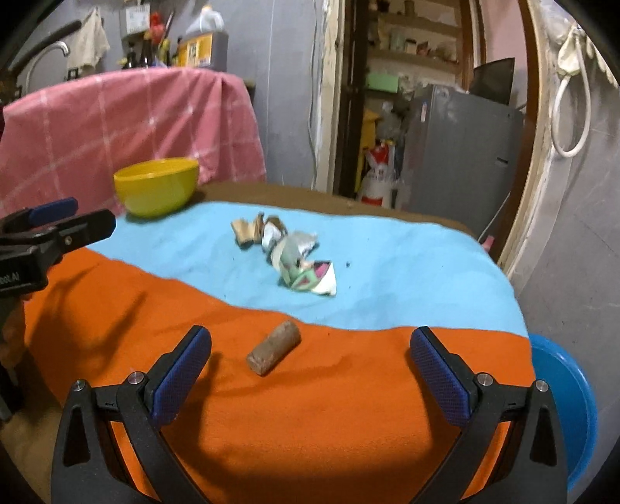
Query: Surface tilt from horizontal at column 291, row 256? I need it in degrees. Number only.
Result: 68
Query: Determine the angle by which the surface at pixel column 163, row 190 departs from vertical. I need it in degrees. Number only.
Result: 16
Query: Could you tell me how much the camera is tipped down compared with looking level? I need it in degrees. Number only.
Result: 34
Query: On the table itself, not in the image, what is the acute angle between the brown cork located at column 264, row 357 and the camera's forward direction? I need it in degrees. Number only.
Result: 35
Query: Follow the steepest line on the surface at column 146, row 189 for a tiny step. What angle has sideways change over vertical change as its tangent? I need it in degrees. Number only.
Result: 12
